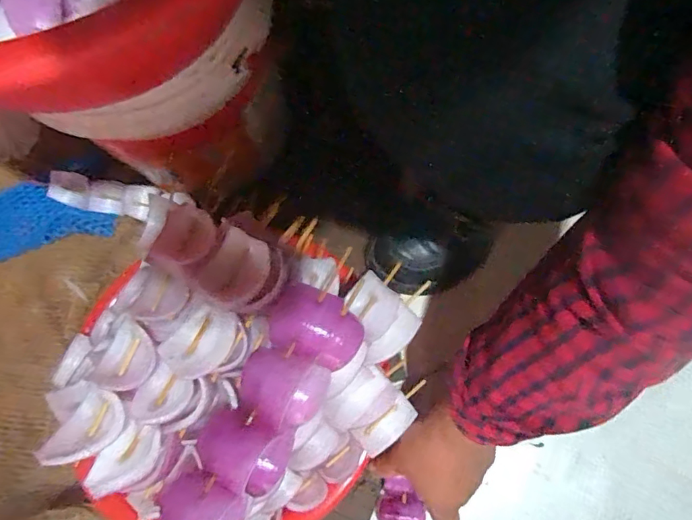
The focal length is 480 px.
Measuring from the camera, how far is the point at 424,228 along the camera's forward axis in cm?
52.6

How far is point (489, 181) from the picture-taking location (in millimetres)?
511

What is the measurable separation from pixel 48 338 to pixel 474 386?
47.9 cm

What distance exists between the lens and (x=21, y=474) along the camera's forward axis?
53.1 cm

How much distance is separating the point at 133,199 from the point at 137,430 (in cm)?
33.4

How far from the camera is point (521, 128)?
1.600ft

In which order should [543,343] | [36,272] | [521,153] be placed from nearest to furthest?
1. [543,343]
2. [521,153]
3. [36,272]

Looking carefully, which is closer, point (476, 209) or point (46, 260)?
point (476, 209)

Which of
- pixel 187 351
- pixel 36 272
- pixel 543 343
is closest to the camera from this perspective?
pixel 543 343

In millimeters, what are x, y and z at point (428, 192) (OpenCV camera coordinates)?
(92, -74, 521)

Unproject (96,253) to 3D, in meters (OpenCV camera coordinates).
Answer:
(-0.291, -0.009, 0.589)

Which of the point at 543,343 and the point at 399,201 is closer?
the point at 543,343

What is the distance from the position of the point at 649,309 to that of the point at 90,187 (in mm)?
589

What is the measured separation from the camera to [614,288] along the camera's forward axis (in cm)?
22.7

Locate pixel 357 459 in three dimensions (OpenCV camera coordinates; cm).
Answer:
(1.1, 16.9, 41.1)

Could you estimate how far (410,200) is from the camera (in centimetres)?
52.3

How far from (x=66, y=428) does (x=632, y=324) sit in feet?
1.13

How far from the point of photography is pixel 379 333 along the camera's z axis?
38.2 centimetres

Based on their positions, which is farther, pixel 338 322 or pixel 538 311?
pixel 338 322

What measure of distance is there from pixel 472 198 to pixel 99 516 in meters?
0.47

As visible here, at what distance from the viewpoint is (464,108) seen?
494 mm

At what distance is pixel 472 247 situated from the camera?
1.725 feet

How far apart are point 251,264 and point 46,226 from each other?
406 millimetres
